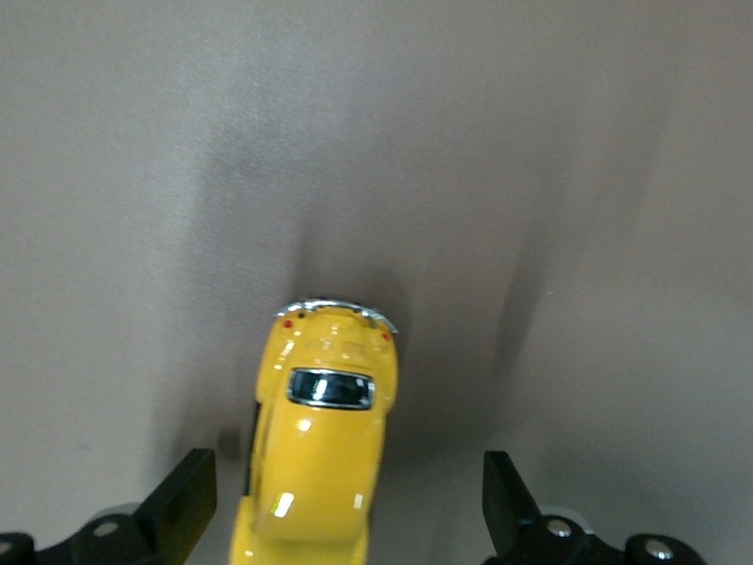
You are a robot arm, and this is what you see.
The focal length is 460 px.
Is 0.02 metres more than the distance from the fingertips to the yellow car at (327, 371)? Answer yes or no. No.
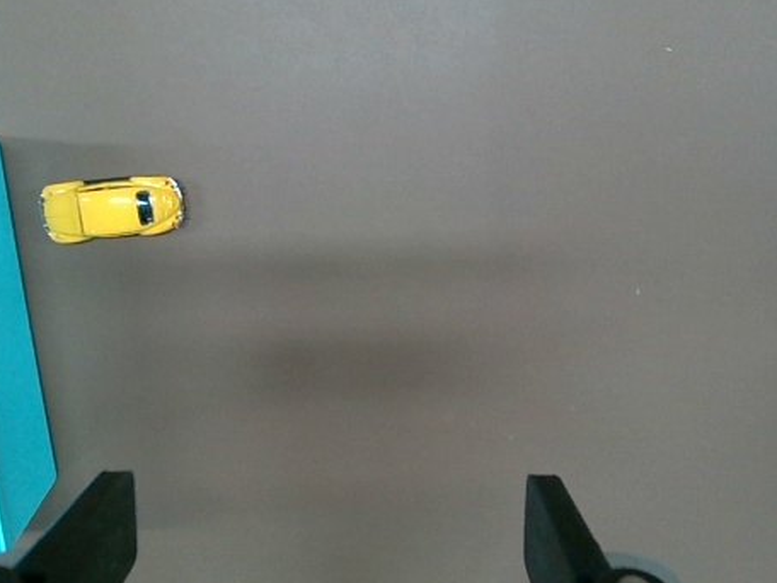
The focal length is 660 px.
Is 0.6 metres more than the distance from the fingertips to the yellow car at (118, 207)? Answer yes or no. Yes.
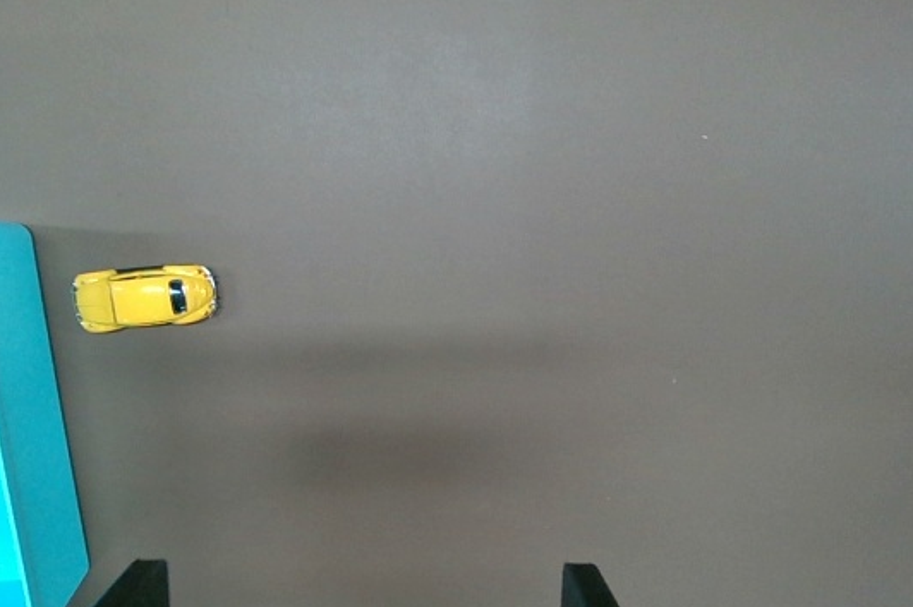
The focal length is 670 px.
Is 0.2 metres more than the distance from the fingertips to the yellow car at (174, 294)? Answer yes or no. No.
